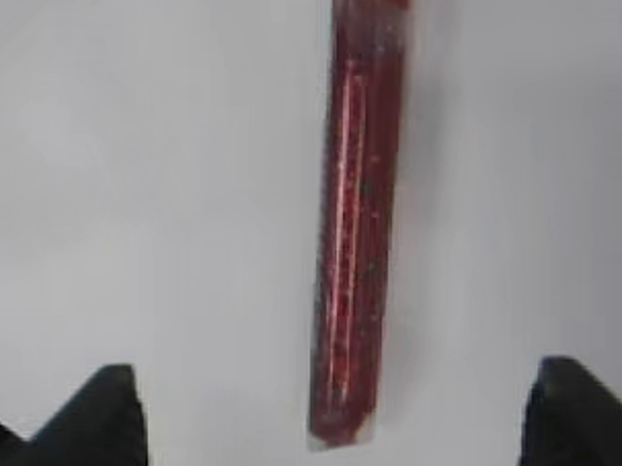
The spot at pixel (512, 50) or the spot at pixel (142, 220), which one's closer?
the spot at pixel (512, 50)
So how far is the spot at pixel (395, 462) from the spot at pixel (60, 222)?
0.089 meters
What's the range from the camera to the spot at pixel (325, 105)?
0.192 meters
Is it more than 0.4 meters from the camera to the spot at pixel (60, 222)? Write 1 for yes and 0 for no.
0
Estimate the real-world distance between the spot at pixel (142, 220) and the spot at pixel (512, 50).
0.084 meters
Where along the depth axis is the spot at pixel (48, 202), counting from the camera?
0.216 meters
